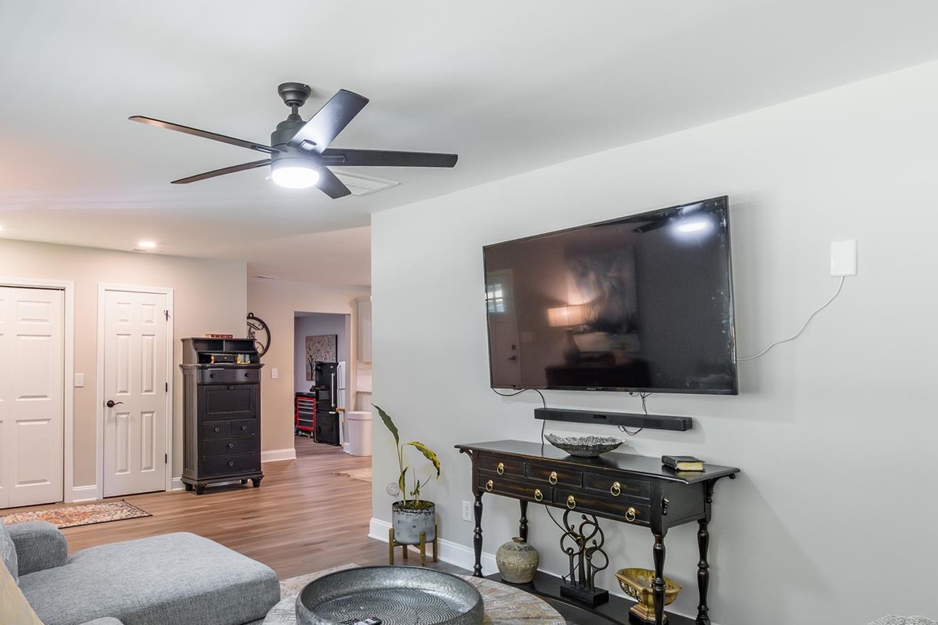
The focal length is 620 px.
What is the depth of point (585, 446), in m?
3.156
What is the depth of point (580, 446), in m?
3.156
